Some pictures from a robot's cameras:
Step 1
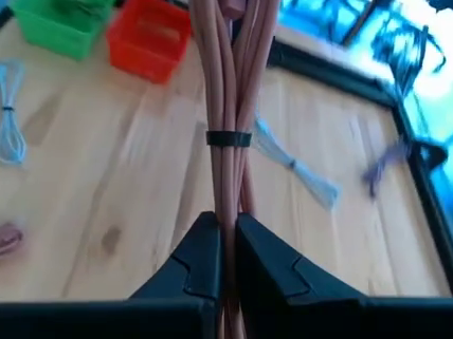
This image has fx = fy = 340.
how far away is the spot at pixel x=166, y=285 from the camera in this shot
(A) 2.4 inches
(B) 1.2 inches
(A)
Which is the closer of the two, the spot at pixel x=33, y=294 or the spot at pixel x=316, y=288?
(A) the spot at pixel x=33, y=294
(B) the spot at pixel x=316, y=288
(B)
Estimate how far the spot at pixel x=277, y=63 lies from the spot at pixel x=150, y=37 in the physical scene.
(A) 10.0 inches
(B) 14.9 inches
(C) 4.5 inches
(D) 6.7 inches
(A)
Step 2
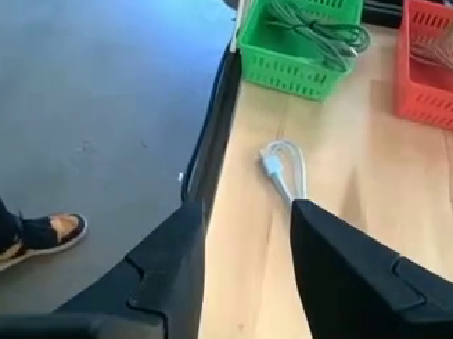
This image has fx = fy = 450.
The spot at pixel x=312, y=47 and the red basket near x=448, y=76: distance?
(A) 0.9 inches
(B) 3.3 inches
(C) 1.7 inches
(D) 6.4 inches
(D)
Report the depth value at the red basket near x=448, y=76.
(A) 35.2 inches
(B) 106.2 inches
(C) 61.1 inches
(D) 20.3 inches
(D)
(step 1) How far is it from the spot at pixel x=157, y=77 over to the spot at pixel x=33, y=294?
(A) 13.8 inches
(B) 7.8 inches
(A)
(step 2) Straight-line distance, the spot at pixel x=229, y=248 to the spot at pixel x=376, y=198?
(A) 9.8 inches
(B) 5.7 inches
(B)
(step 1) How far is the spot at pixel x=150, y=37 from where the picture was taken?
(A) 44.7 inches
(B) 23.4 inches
(B)
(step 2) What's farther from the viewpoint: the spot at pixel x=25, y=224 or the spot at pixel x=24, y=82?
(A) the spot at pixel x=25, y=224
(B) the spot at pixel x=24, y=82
(B)
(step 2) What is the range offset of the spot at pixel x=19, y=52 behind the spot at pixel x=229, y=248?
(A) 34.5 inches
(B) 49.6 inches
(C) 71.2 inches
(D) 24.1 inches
(B)
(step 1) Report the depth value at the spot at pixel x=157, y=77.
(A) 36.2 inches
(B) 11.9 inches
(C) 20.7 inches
(C)
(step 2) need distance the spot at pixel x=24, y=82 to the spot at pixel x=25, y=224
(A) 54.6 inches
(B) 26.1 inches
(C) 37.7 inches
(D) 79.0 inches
(B)
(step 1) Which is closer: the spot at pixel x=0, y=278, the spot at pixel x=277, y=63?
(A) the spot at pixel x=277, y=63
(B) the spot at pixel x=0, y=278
(B)
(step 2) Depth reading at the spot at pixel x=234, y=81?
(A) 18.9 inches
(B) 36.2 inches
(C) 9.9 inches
(A)
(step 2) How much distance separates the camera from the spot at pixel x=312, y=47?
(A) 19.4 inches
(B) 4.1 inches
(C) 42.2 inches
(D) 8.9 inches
(A)
